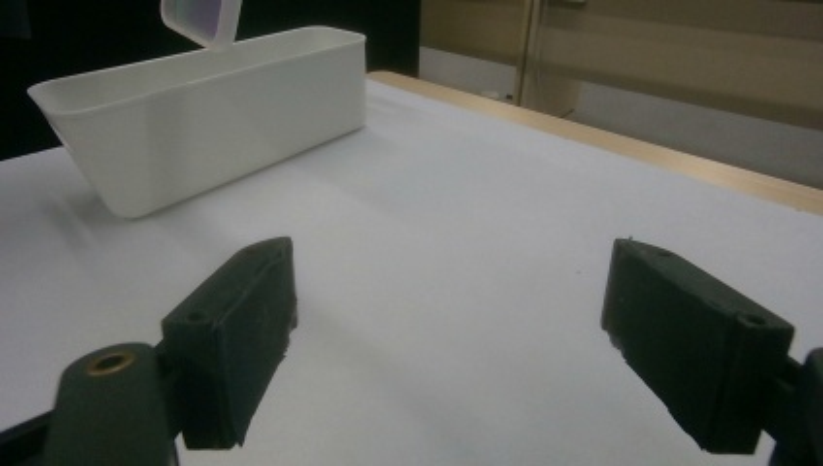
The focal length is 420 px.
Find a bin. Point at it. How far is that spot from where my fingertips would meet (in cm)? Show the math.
Where the fingertips would meet: at (444, 257), depth ~ 11.2 cm
Bin: at (212, 117), depth ~ 33.9 cm
Forward = object depth - fingertip depth = 33.9 - 11.2 = 22.7 cm
Right of the fingertips ~ -16.9 cm
Down from the fingertips ~ -9.9 cm
Total distance = sqrt(forward**2 + right**2 + down**2) = sqrt(22.7**2 + (-16.9)**2 + (-9.9)**2) = 30.0 cm
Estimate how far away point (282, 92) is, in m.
0.374
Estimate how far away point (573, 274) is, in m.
0.279
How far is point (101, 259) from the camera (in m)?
0.299
